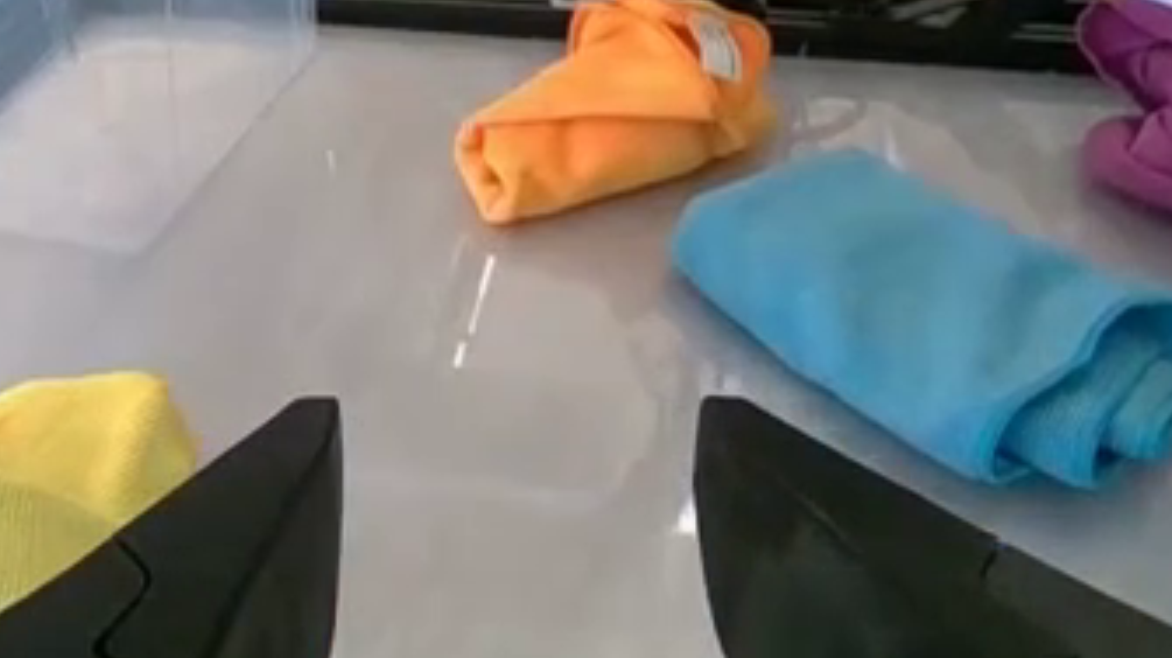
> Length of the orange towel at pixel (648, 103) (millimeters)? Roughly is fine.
144 millimeters
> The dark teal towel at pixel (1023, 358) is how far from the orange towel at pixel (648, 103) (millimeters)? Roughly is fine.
179 millimeters
